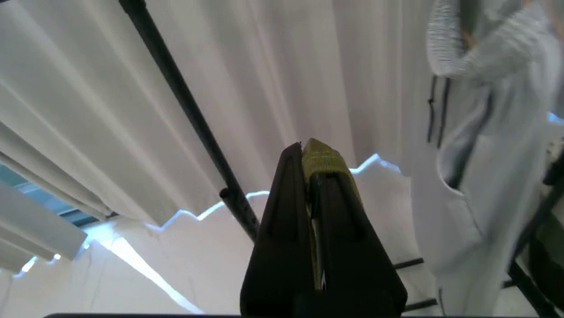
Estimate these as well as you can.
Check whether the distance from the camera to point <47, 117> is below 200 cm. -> Yes
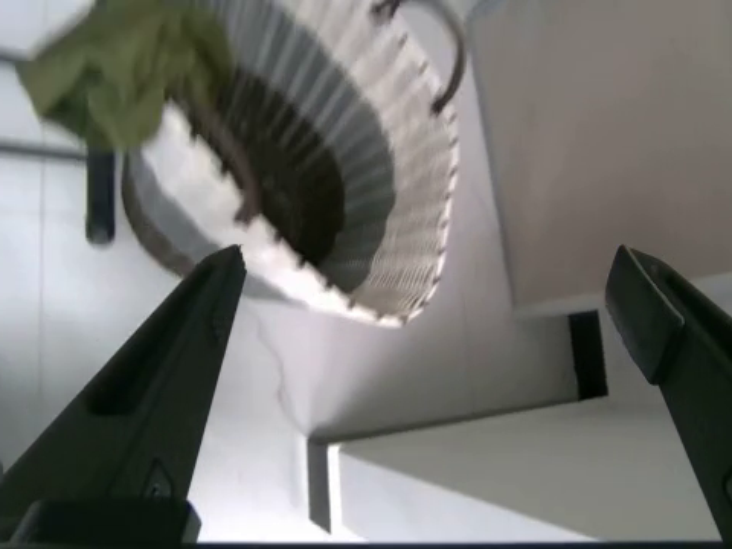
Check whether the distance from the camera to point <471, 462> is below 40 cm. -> No
